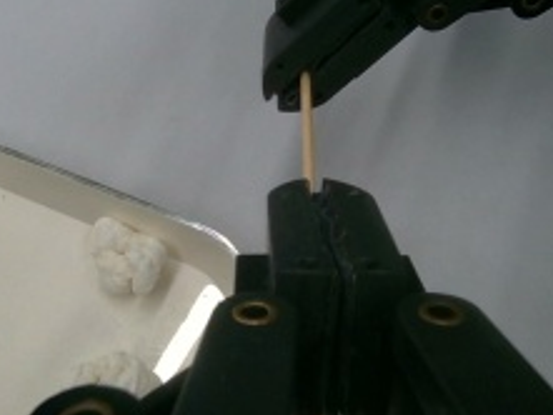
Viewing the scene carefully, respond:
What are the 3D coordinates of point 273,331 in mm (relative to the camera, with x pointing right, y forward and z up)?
(0, 69, -16)

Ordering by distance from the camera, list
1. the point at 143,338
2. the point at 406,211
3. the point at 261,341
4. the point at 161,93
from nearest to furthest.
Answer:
the point at 261,341, the point at 143,338, the point at 406,211, the point at 161,93

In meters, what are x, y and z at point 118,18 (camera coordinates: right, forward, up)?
(-0.065, 0.219, 0.078)

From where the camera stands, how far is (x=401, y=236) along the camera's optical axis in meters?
0.18

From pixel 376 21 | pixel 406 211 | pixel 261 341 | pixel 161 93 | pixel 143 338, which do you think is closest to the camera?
pixel 261 341

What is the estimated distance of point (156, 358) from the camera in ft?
0.52

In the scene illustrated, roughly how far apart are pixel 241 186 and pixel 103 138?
0.177 feet

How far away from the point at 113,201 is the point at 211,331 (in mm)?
105

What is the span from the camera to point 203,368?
62 millimetres

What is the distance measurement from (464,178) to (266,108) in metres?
0.07

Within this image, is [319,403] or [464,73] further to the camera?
[464,73]

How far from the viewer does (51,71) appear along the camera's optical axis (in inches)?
8.15

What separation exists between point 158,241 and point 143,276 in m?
0.01

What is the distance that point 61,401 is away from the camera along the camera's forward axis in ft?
0.20

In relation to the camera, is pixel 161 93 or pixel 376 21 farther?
pixel 161 93

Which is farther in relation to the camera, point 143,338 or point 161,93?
point 161,93

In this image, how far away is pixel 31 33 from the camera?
0.706ft

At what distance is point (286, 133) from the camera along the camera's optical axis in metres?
0.20

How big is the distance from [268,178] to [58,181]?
68mm

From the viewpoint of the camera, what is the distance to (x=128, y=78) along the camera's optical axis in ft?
0.68

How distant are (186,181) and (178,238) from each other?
0.03 metres

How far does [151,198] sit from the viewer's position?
7.25 inches

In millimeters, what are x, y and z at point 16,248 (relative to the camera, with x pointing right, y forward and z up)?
(-84, 173, -13)
